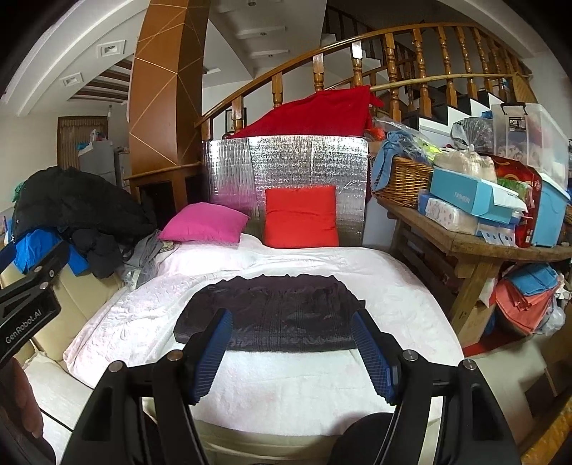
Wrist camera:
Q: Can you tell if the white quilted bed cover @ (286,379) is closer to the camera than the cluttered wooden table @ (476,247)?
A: Yes.
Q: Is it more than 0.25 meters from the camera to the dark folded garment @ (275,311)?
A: Yes.
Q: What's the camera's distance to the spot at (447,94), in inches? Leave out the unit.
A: 39.5
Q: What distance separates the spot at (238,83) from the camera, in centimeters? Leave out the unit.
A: 369.3
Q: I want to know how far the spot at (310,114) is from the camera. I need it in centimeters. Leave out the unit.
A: 109.0
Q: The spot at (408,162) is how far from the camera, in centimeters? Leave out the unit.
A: 76.4
